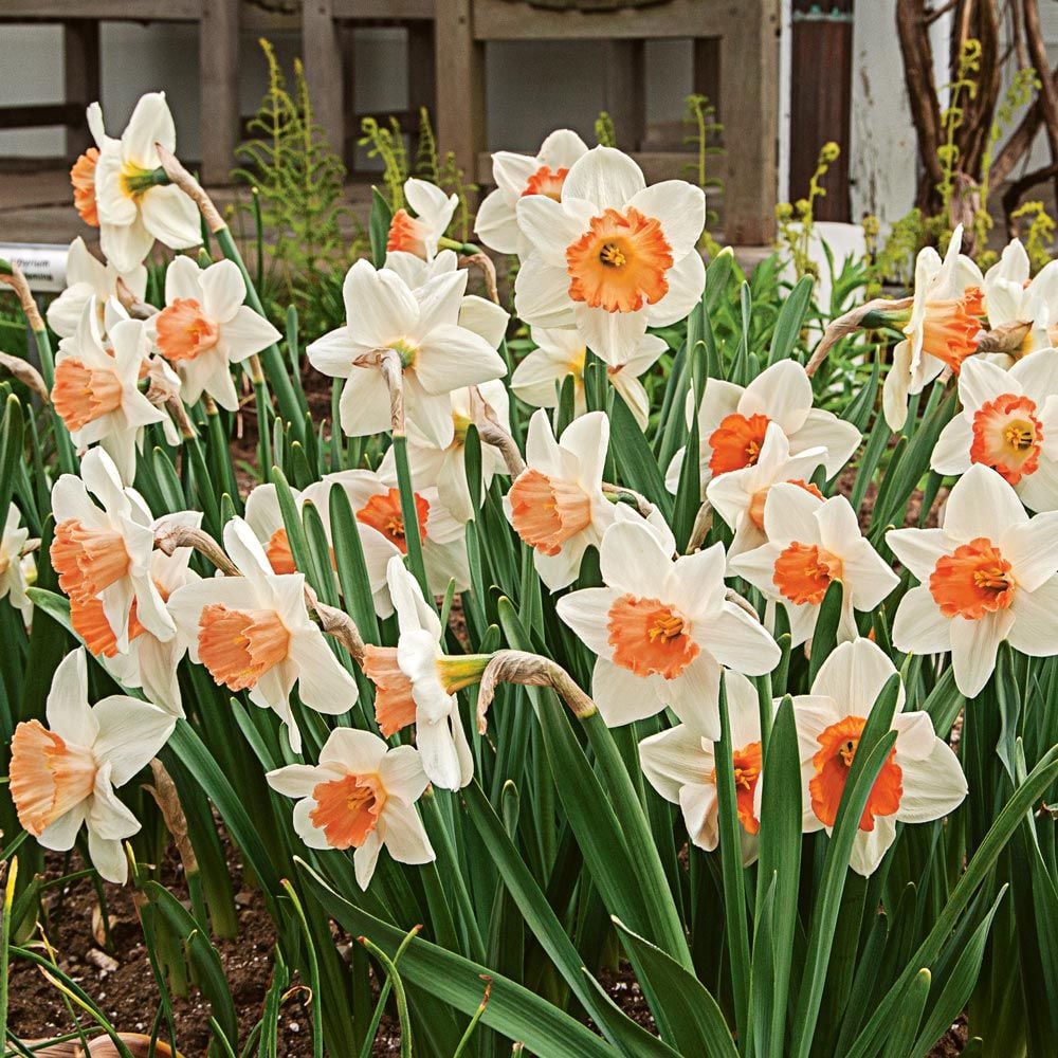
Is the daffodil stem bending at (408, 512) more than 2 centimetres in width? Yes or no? no
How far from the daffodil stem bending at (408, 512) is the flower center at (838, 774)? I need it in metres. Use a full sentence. In the real scene, the flower center at (838, 774) and the daffodil stem bending at (408, 512) are separated by 0.220 metres, point to point.
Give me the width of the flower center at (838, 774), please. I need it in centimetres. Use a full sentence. Width-wise, the flower center at (838, 774) comes in at 4.0 centimetres.
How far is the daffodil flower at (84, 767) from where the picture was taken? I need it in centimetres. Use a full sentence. Looking through the camera, the daffodil flower at (84, 767) is about 90.0 centimetres away.
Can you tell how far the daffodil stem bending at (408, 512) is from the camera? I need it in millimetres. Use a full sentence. The depth of the daffodil stem bending at (408, 512) is 909 millimetres.
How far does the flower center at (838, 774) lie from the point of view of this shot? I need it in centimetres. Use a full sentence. Seen from the camera, the flower center at (838, 774) lies at a depth of 82.9 centimetres.
